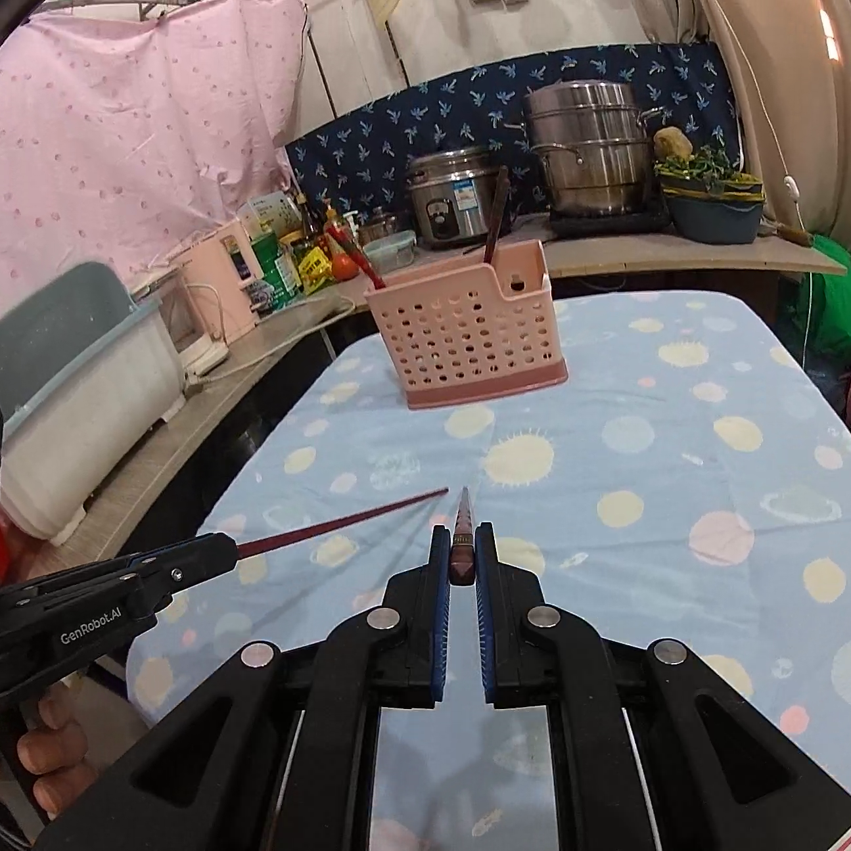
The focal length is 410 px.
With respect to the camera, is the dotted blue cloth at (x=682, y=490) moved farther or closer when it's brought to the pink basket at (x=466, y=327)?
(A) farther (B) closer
(A) farther
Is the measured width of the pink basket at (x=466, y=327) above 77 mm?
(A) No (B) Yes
(B) Yes
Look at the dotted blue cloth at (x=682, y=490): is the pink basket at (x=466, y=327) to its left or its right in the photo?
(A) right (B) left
(B) left
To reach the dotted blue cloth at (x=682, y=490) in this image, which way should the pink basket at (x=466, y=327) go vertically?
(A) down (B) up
(A) down
